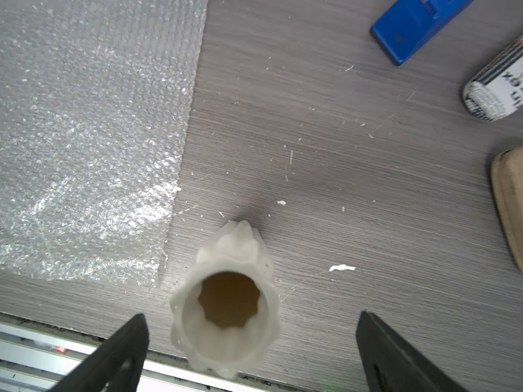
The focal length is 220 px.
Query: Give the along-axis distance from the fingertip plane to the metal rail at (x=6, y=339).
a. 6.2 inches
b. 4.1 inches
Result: b. 4.1 inches
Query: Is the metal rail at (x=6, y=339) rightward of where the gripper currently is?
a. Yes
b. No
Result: b. No
